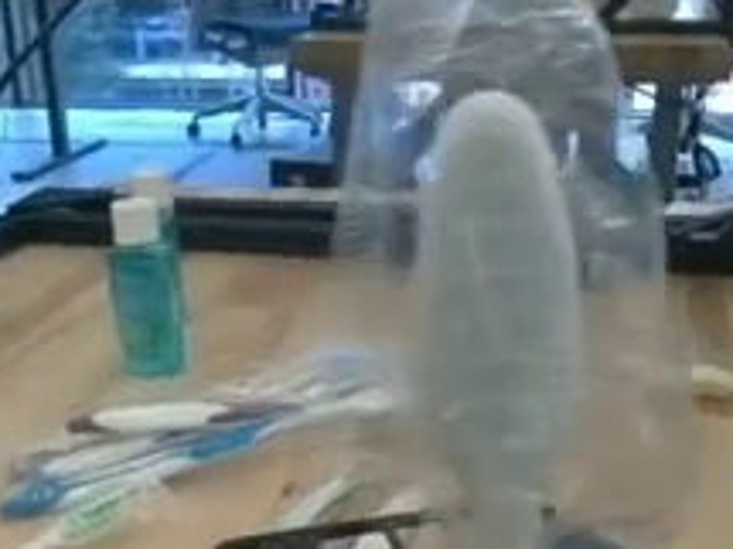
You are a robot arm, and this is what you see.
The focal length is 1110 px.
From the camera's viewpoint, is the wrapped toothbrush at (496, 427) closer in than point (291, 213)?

Yes

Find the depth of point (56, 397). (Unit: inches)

Roughly 21.5 in from the viewpoint.

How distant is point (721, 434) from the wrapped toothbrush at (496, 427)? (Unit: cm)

Straight line: 42.5 cm.

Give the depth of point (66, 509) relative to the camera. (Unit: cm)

Estimated at 43.5 cm.

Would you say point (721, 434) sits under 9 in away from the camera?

No

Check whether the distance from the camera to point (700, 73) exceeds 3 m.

No

